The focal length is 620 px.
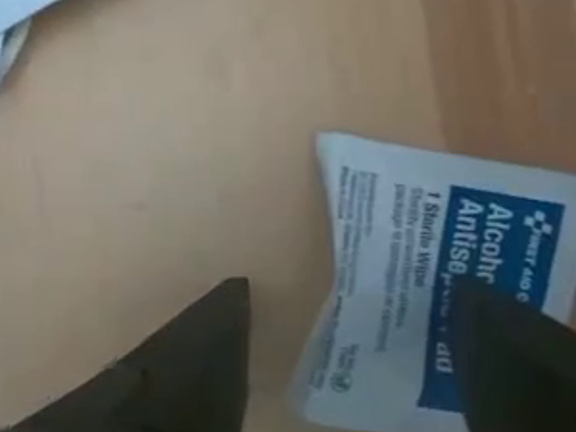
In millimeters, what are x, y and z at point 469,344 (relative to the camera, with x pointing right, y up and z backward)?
(27, -19, -94)

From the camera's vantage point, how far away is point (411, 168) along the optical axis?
106 millimetres

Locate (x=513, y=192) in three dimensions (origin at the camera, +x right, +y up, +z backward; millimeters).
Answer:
(39, 4, -108)

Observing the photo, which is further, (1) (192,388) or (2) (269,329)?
(2) (269,329)

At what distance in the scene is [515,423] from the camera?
8.0cm

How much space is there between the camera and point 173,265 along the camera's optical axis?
0.361ft

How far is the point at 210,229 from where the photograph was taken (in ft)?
0.36

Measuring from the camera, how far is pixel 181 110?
0.11 meters

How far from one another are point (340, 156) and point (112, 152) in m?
0.04

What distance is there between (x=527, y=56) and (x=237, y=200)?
0.191ft

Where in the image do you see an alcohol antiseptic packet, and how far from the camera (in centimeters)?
(444, 288), 10.7 centimeters

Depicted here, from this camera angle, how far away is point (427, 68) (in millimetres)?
110

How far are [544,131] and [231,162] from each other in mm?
56

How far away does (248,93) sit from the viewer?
0.11 m

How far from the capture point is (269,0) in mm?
110

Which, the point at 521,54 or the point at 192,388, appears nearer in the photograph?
the point at 192,388

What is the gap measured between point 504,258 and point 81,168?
0.248ft
